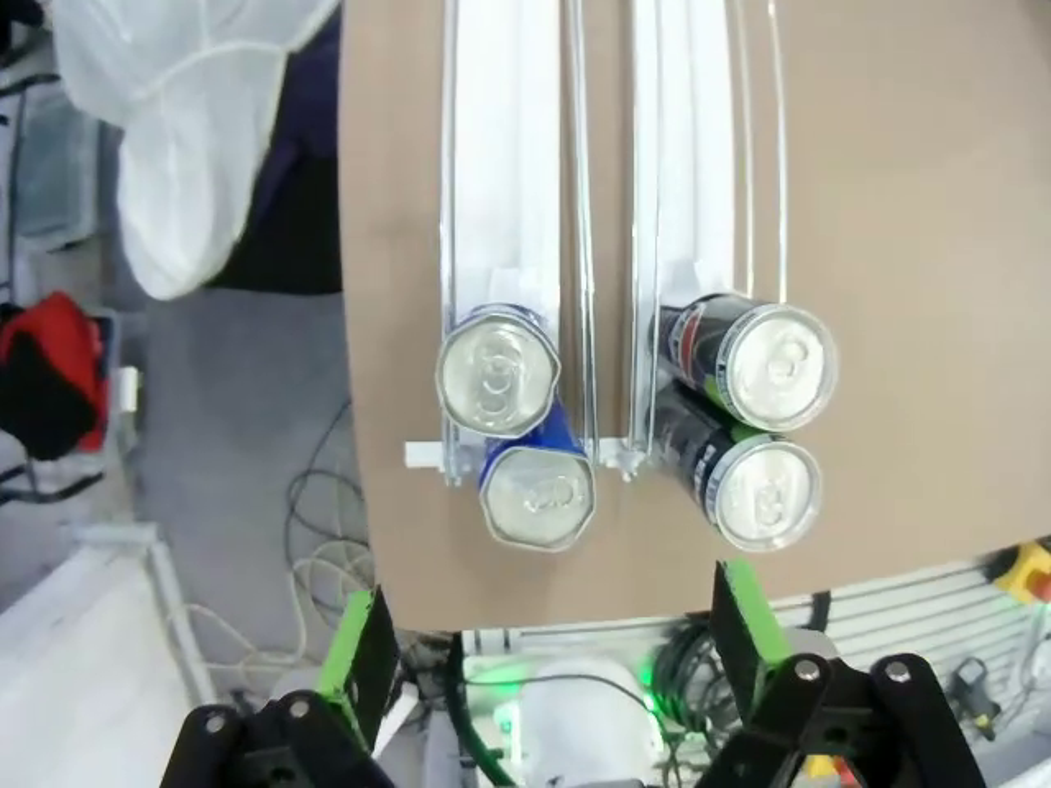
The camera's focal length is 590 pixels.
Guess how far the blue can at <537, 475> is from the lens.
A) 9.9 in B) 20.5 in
A
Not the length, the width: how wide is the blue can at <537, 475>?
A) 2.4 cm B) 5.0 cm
B
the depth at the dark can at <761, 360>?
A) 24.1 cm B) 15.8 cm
A
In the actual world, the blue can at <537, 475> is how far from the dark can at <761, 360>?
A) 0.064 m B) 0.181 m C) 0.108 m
C
